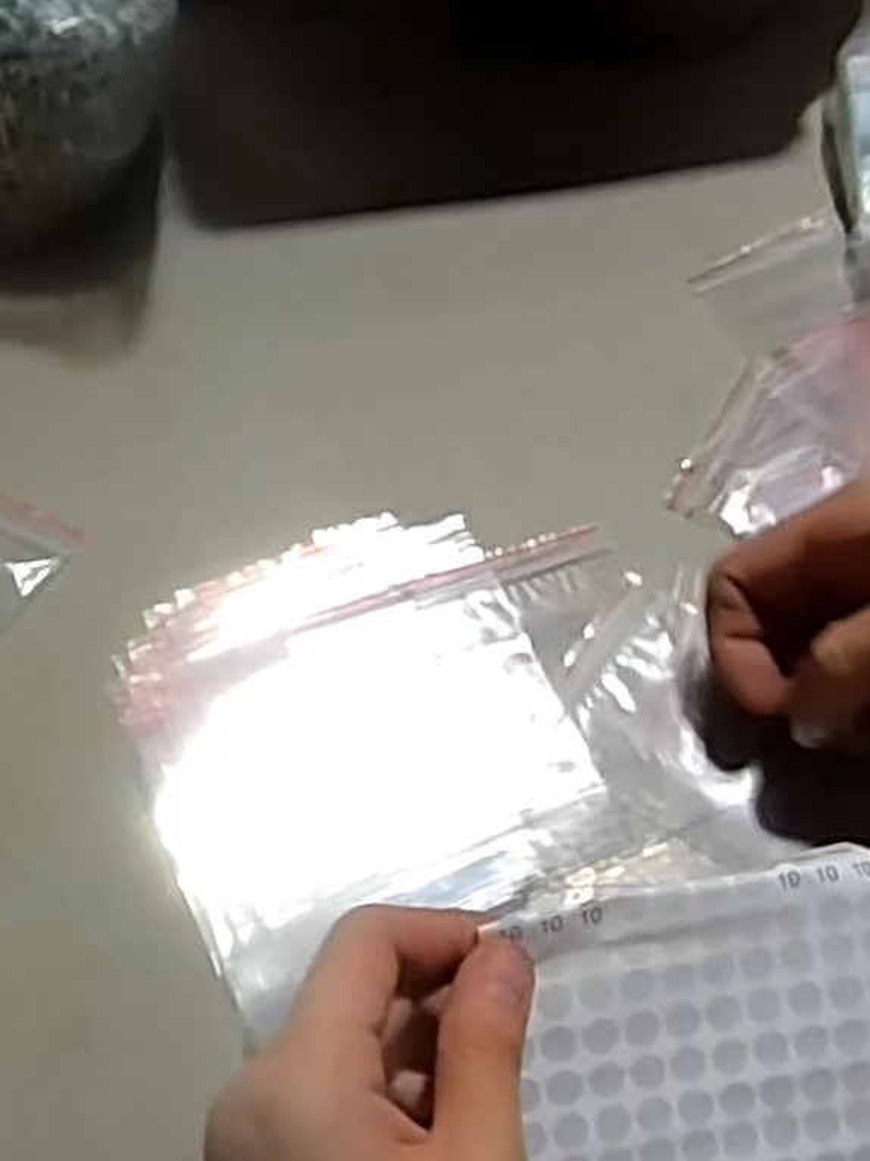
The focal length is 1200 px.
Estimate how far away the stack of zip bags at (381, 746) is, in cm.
39.3
